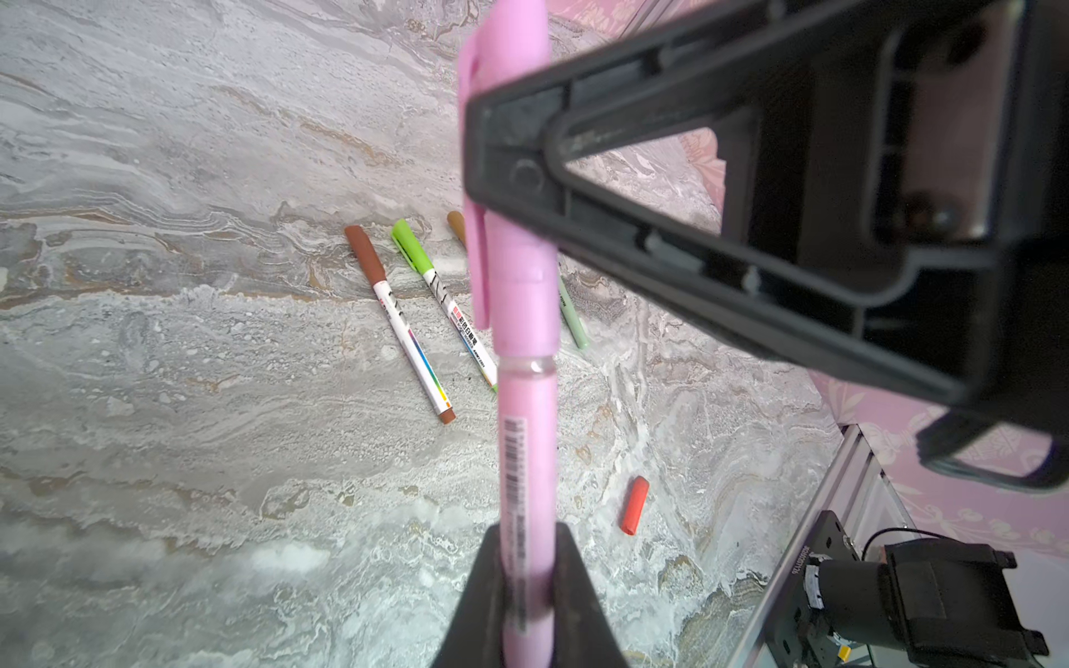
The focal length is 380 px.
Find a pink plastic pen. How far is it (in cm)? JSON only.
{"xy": [506, 49], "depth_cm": 6.0}
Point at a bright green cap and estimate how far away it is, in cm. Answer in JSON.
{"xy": [402, 235], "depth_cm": 27.6}
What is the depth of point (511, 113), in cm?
5.9
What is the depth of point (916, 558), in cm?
31.0
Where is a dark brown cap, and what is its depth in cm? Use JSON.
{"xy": [362, 246], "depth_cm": 25.6}
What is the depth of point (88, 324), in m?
0.180
